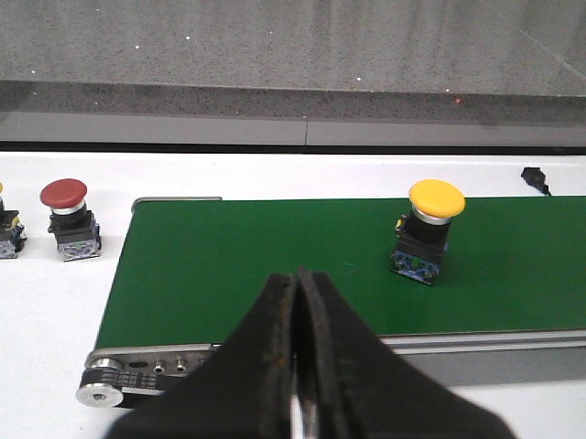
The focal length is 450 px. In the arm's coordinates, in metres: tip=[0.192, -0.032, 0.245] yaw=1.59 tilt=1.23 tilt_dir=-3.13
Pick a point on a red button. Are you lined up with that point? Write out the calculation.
Red button: at (61, 194)
Where the gripper would land if lowered vertically: below the picture
Error right in the picture ≈ -0.194 m
Error up in the picture ≈ 0.245 m
Picture right, in the arm's axes = (cos(yaw), sin(yaw)) = (cos(1.59), sin(1.59)) = (-0.019, 1.000)
Picture up, in the arm's axes = (-sin(yaw), cos(yaw)) = (-1.000, -0.019)
Move = error right · picture right + error up · picture up = -0.194 · (-0.019, 1.000) + 0.245 · (-1.000, -0.019) = (-0.241, -0.199) m
Target = tip + move = (0.192, -0.032) + (-0.241, -0.199) = (-0.049, -0.231) m
Length of the move = √((-0.241)² + (-0.199)²) = 0.313 m
Lined up (within 0.02 m)? 0.313 ≥ 0.02, so no
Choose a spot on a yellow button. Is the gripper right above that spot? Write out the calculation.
Yellow button: at (438, 198)
Where the gripper would land if lowered vertically: below the picture
Error right in the picture ≈ 0.111 m
Error up in the picture ≈ 0.183 m
Picture right, in the arm's axes = (cos(yaw), sin(yaw)) = (cos(1.59), sin(1.59)) = (-0.019, 1.000)
Picture up, in the arm's axes = (-sin(yaw), cos(yaw)) = (-1.000, -0.019)
Move = error right · picture right + error up · picture up = 0.111 · (-0.019, 1.000) + 0.183 · (-1.000, -0.019) = (-0.185, 0.108) m
Target = tip + move = (0.192, -0.032) + (-0.185, 0.108) = (0.007, 0.076) m
Length of the move = √((-0.185)² + 0.108²) = 0.214 m
Lined up (within 0.02 m)? 0.214 ≥ 0.02, so no
